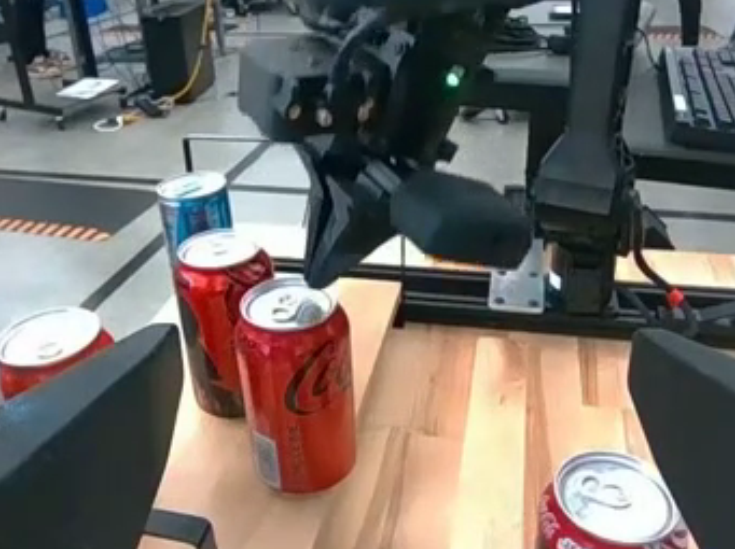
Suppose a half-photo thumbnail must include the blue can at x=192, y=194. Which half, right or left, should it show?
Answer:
left
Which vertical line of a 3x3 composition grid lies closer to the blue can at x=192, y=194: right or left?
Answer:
left
